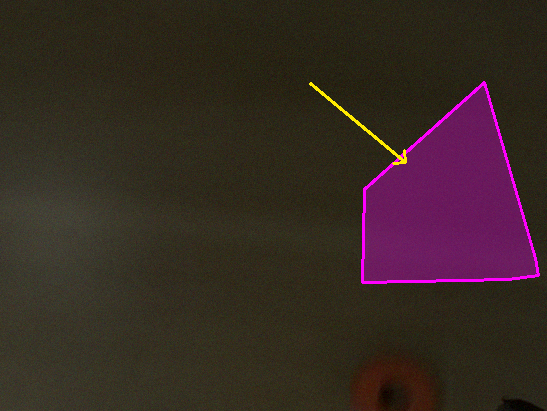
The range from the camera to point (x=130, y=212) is 37.8cm.
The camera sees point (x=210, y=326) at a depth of 35.4cm.
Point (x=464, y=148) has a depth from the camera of 39.7cm.
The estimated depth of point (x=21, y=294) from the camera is 35.7cm.
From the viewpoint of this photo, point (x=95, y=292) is 35.9cm away.
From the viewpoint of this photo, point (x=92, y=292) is 35.9cm away.
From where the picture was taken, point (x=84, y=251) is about 36.8cm away.
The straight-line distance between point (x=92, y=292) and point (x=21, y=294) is 4.3cm.
